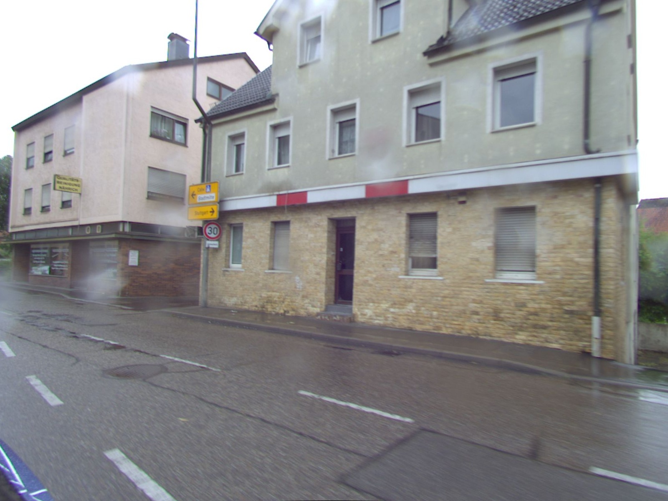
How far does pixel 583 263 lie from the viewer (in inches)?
305

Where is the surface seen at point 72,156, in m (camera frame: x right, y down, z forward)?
(-13.39, -4.69, 21.35)

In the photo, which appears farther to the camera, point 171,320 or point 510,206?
point 171,320

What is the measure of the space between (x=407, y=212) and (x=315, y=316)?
379cm

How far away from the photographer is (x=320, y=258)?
11.5m

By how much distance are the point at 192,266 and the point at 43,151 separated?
39.3 ft

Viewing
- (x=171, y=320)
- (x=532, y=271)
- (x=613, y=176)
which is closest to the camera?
(x=613, y=176)

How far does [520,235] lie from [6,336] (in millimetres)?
10511

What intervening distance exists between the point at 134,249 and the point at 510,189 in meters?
15.7

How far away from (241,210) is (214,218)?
1.01m

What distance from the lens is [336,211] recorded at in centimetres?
1127

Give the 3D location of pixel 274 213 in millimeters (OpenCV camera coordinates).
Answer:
(-1826, -1082, 12652)

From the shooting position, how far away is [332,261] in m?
11.6

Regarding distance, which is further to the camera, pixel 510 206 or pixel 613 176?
pixel 510 206

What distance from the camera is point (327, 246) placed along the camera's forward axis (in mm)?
11415

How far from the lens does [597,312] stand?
7.57m

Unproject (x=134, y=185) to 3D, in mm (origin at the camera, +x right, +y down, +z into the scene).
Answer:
(-8646, -2712, 18039)

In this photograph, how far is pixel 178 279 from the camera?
19924 mm

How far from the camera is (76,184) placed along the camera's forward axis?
19885 millimetres

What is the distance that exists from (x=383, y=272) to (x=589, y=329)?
444 centimetres

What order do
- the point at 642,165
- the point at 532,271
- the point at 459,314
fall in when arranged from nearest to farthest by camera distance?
the point at 642,165
the point at 532,271
the point at 459,314

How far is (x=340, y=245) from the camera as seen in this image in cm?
1169

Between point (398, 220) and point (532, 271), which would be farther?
point (398, 220)
